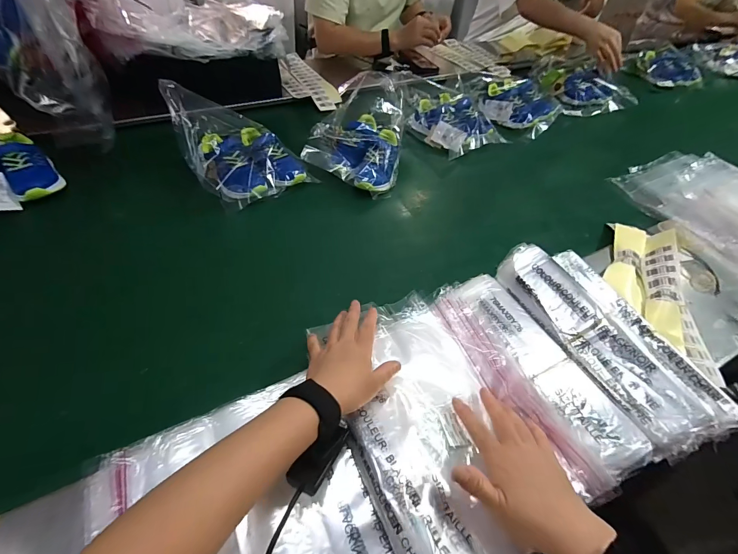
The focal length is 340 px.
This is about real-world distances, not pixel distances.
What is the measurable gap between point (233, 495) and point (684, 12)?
2.534 metres

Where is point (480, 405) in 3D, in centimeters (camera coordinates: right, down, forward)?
(13.5, 15.6, 41.2)

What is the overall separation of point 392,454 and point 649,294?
0.498m

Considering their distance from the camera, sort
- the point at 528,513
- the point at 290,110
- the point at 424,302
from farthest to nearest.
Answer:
the point at 290,110, the point at 424,302, the point at 528,513

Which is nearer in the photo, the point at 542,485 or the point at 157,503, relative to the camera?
the point at 157,503

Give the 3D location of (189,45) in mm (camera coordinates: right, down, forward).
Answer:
(-404, -520, 762)

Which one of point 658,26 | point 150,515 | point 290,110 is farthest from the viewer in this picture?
point 658,26

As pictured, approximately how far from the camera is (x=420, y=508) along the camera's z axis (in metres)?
0.318

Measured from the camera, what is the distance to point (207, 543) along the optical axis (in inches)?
9.40

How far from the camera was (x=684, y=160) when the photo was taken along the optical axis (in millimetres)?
813

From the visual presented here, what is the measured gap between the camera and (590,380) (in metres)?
0.409

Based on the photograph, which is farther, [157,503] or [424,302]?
[424,302]

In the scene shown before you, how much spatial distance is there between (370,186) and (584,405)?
20.22 inches

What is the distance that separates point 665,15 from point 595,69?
44.75 inches

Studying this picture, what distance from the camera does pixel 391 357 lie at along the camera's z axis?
440mm

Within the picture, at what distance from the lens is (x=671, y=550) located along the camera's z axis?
3.026 ft

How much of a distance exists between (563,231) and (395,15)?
101.4 cm

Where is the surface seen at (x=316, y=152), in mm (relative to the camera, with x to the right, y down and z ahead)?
(-111, -261, 711)

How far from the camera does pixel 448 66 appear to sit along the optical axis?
1.177m

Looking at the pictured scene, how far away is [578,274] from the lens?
0.519 metres

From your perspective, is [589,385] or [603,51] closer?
[589,385]

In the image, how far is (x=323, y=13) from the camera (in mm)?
1076

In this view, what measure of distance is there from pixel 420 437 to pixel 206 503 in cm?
20.9
